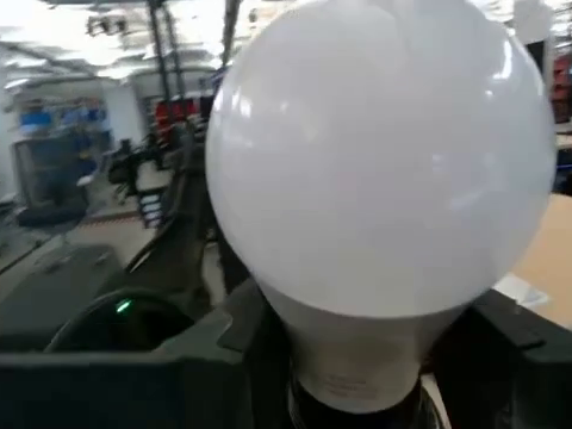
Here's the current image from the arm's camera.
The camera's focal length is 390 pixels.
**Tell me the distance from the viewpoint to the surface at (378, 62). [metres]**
0.055

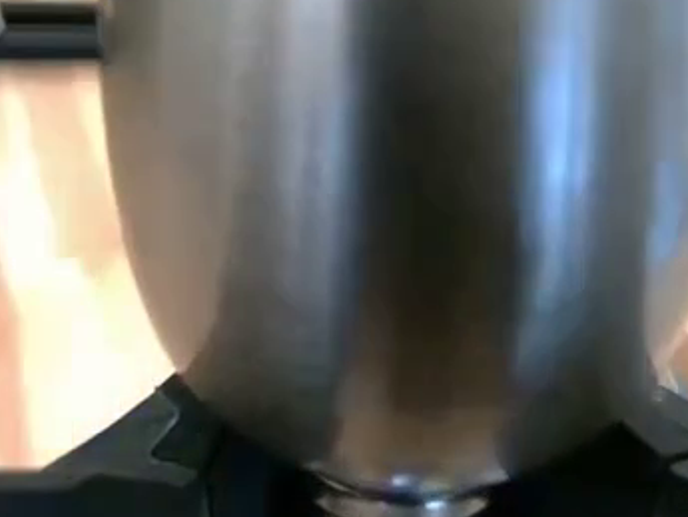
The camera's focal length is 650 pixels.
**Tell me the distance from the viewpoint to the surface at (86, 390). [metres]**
0.324

